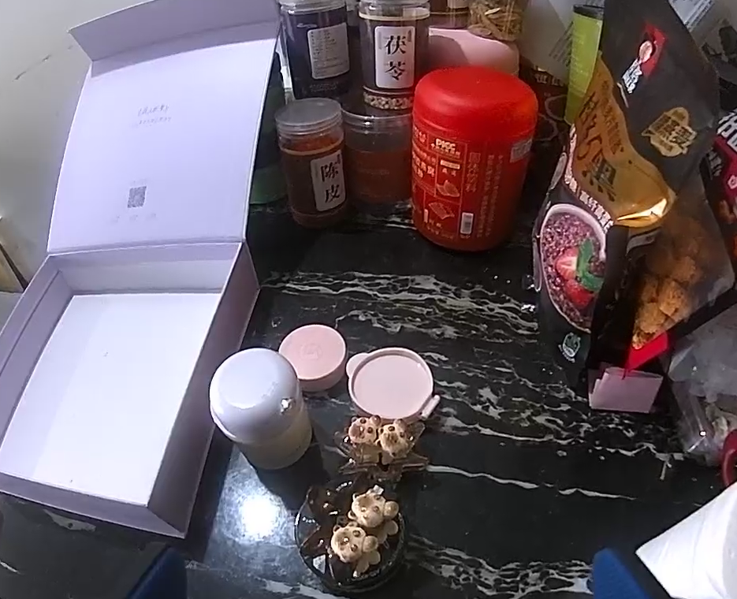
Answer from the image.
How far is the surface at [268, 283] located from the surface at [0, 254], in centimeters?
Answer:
approximately 79.4 centimeters
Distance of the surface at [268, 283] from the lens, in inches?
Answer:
approximately 17.2 inches
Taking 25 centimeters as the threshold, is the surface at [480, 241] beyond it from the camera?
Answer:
yes
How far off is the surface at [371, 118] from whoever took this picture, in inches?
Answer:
approximately 16.6 inches
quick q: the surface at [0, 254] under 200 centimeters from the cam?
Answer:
yes
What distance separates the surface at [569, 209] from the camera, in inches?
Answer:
approximately 12.7 inches
